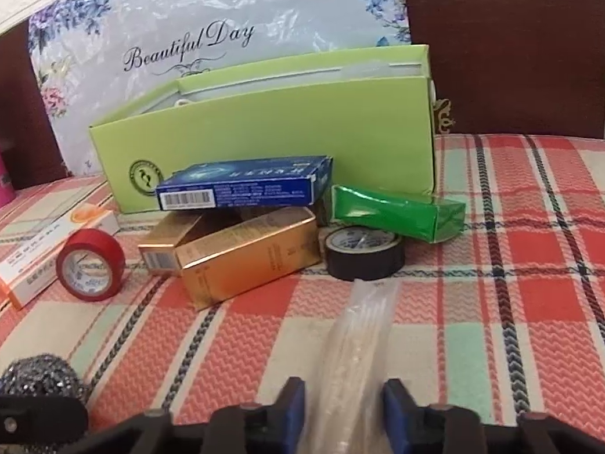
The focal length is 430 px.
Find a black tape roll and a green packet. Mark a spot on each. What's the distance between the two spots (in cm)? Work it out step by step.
Black tape roll: pixel (364, 253), depth: about 23.1 cm
Green packet: pixel (432, 219), depth: about 21.7 cm
Gap in the image plane: about 3.8 cm
Depth gap = 23.1 - 21.7 = 1.4 cm
Total distance = sqrt(gap in the image plane^2 + depth gap^2) = sqrt(3.8^2 + 1.4^2) = 4.0 cm
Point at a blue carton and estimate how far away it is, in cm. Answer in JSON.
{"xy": [252, 183], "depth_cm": 25.0}
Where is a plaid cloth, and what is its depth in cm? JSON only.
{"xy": [600, 292], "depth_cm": 20.3}
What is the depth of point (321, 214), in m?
0.272
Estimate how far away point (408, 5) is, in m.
0.347
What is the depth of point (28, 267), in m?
0.269
